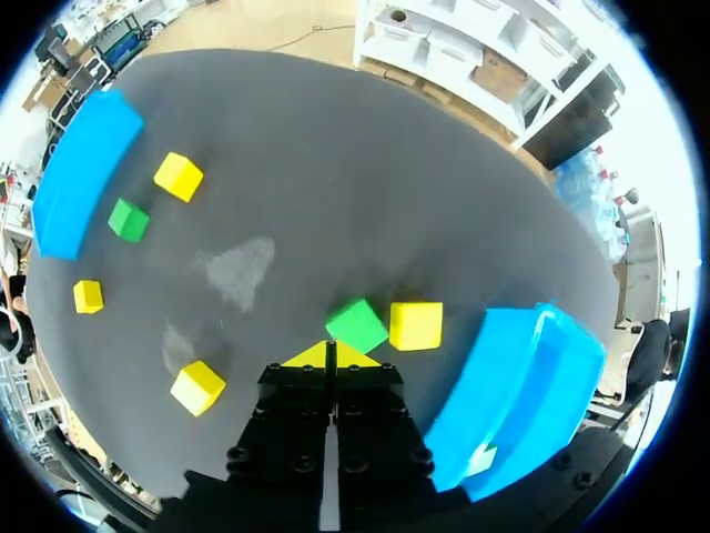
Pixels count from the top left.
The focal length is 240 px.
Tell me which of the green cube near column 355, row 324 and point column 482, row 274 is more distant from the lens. Farther: point column 482, row 274
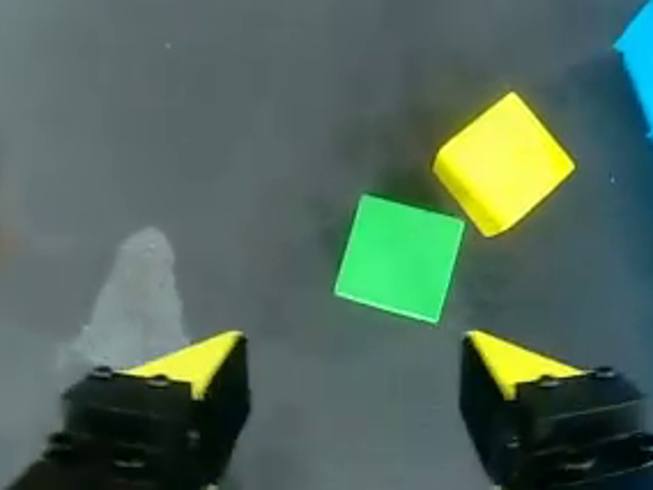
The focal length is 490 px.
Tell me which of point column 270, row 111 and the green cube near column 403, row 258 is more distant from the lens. Farther: point column 270, row 111
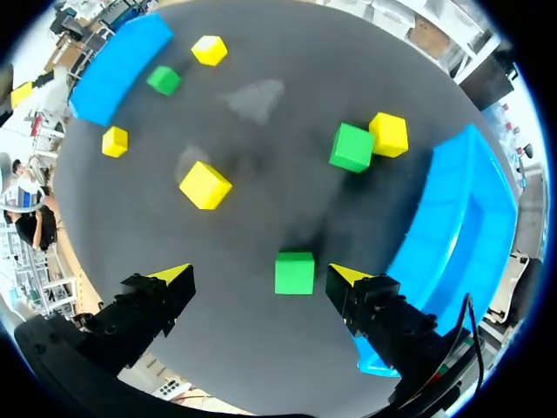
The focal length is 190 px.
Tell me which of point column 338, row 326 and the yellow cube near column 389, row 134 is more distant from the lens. Farther: point column 338, row 326
